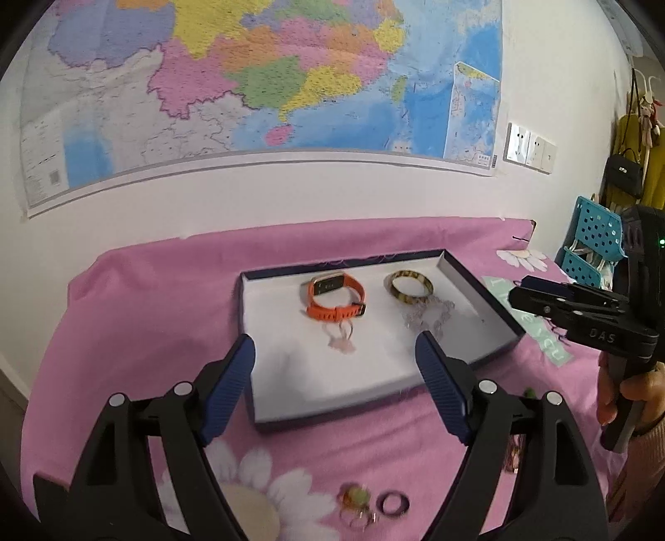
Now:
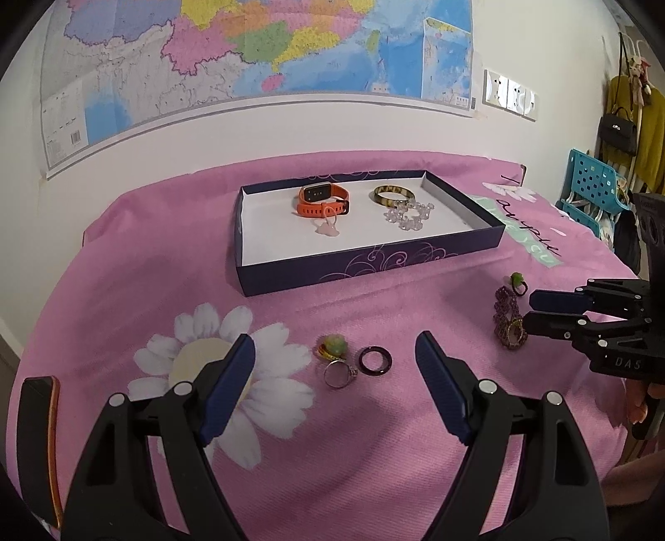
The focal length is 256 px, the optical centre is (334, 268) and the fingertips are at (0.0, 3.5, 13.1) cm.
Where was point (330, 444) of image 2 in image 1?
out of view
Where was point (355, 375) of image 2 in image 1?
[376, 519]
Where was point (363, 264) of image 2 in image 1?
[382, 399]
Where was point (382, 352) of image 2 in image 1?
[400, 495]
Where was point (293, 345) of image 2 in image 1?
[317, 494]
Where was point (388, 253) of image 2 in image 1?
[408, 384]
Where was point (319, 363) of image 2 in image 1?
[343, 509]
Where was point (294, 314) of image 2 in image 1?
[315, 458]
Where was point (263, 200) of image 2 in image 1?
[267, 288]
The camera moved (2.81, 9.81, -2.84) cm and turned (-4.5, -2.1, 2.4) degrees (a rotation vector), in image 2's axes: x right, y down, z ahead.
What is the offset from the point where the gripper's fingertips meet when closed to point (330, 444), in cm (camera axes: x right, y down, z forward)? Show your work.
Same point in image 1: out of view, so can't triangulate
Estimated depth ≈ 11.8 cm
Right of the camera ≈ -0.2 cm
Down from the camera ≈ 9.7 cm
From the fingertips = (right, down, depth) - fingertips = (-0.2, 9.7, 11.8) - (0.0, 3.5, 13.1) = (-0.2, 6.2, -1.3) cm
Would closing now pinch that exact spot? no
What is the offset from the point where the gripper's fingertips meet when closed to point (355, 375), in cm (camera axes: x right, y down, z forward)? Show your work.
Same point in image 1: (376, 519)
Lens distortion: too large to triangulate
Estimated depth ≈ 15.4 cm
Right of the camera ≈ 1.3 cm
Down from the camera ≈ 6.9 cm
From the fingertips = (right, down, depth) - fingertips = (1.3, 6.9, 15.4) - (0.0, 3.5, 13.1) = (1.3, 3.4, 2.3) cm
Would closing now pinch that exact spot? no
